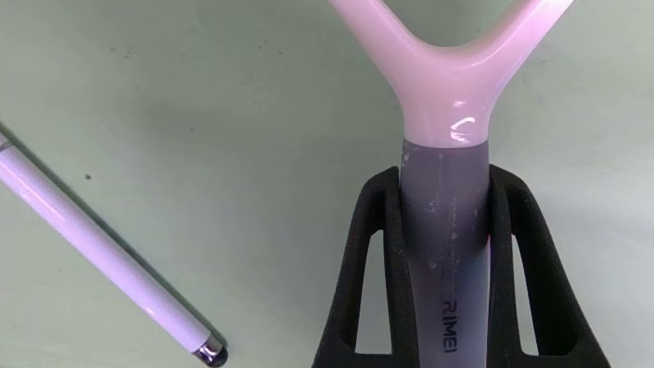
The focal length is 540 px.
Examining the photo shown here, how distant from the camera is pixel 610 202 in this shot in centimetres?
15.4

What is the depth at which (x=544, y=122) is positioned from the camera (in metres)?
0.149

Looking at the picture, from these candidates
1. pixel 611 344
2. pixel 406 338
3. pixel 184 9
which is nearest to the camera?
pixel 406 338

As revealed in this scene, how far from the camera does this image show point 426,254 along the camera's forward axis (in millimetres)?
112

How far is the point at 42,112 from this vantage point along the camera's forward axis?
0.163 m

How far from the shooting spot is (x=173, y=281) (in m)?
0.177

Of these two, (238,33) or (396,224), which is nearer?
(396,224)

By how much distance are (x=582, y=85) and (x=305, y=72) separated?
78mm

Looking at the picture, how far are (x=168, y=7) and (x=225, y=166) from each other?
1.78 inches

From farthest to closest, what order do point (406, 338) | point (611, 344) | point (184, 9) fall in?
point (611, 344)
point (184, 9)
point (406, 338)

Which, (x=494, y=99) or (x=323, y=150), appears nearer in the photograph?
(x=494, y=99)

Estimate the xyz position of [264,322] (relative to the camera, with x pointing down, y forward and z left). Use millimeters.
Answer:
(46, 179, 20)

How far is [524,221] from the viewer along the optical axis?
0.338ft

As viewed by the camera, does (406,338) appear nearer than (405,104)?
Yes

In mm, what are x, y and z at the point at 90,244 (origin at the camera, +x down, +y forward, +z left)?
(18, 167, 69)

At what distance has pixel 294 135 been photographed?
157 millimetres

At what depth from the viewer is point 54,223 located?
6.54 inches

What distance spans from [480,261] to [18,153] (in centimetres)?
13.2

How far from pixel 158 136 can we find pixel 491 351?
117 millimetres

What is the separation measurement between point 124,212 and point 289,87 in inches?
2.55

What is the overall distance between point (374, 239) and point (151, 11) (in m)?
0.089

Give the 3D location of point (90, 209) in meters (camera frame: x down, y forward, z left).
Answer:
(0.008, 0.171, 0.071)

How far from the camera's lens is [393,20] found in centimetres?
10.5
